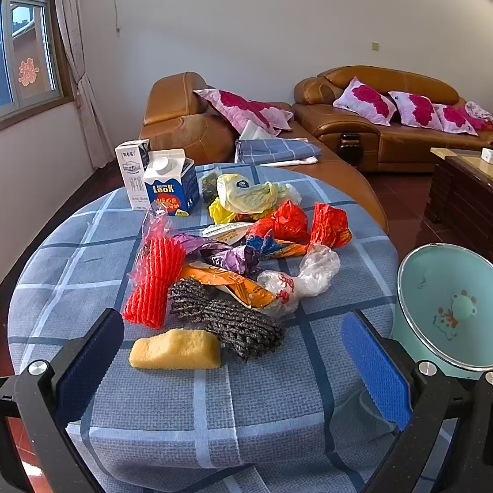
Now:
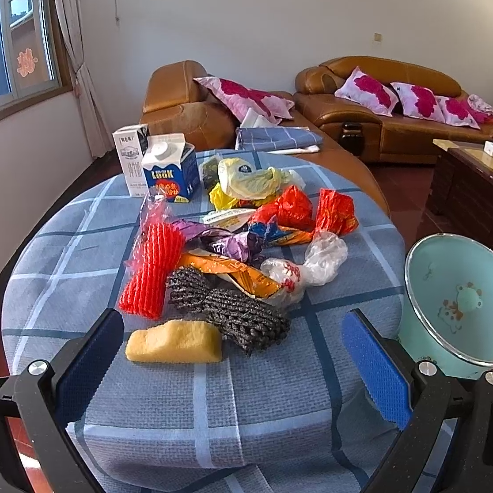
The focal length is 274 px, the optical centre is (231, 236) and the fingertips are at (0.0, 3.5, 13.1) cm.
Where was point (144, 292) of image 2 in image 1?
[147, 303]
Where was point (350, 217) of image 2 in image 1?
[343, 230]
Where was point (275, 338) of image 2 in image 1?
[270, 345]
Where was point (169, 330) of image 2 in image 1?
[170, 338]
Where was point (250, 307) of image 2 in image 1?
[246, 317]
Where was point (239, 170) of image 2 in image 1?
[237, 186]
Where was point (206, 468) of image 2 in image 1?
[205, 468]
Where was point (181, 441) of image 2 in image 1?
[182, 442]
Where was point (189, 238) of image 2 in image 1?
[189, 251]
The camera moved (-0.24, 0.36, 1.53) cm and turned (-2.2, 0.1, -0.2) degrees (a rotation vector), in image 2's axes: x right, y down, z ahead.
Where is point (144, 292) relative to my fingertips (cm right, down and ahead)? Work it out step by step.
Match in image 1: (147, 303)
Lens distortion: small
With the camera's turn undone = (147, 303) rotated by (2.2, -0.1, 0.2) degrees = (147, 292)
Disparity in x = 147 - 144 = 3 px, too small to triangulate
Estimated depth ~ 25.5 cm
Right of the camera ~ -8.5 cm
Down from the camera ~ 5.6 cm
Offset = (right, down, depth) - fingertips = (-8.5, 5.6, 25.5) - (0.0, 3.5, 13.1) = (-8.5, 2.1, 12.4) cm
Between the fingers? no
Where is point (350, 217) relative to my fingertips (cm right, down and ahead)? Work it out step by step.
Match in image 1: (343, 230)
Lens distortion: small
With the camera's turn undone = (343, 230) rotated by (2.2, -0.1, 0.2) degrees = (343, 220)
Disparity in x = 343 - 350 = -7 px, too small to triangulate
Estimated depth ~ 31.0 cm
Right of the camera ~ 14.4 cm
Down from the camera ~ -2.3 cm
Offset = (right, down, depth) - fingertips = (14.4, -2.3, 31.0) - (0.0, 3.5, 13.1) = (14.4, -5.8, 17.9) cm
Between the fingers? no
